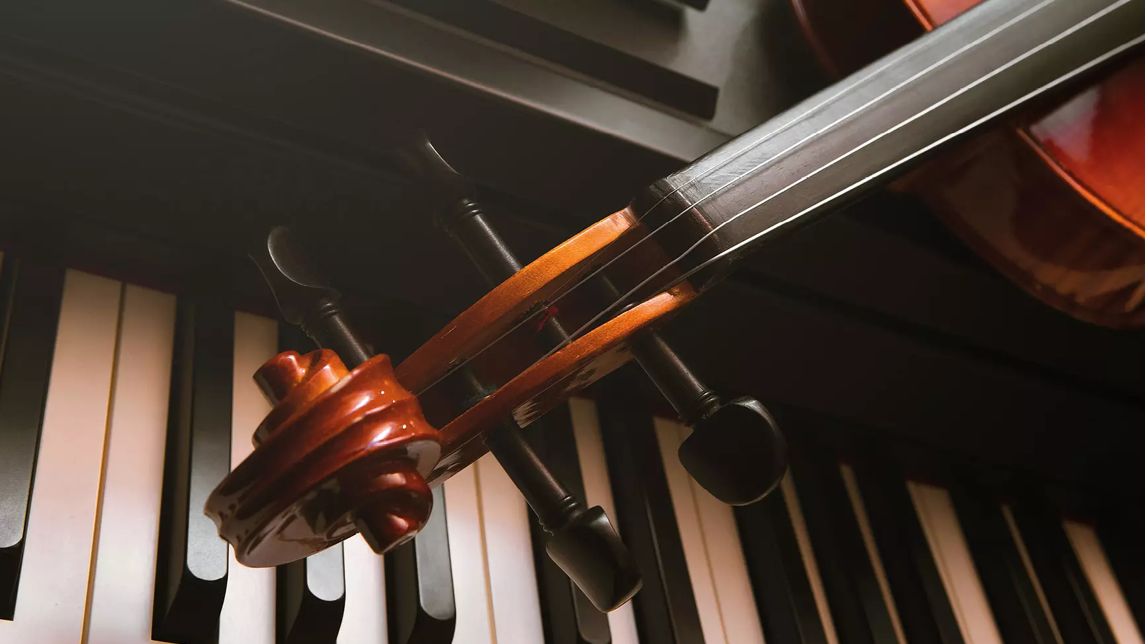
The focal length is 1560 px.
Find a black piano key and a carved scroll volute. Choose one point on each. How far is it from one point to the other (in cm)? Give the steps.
Black piano key: pixel (194, 477), depth ≈ 35.4 cm
Carved scroll volute: pixel (327, 463), depth ≈ 28.2 cm
Offset in the image plane ≈ 4.5 cm
Depth offset = 35.4 − 28.2 = 7.2 cm
Total distance = √(offset in the image plane² + depth offset²) = √(4.5² + 7.2²) = 8.5 cm
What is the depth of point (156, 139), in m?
0.37
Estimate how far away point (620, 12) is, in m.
0.42
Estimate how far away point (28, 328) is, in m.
0.36
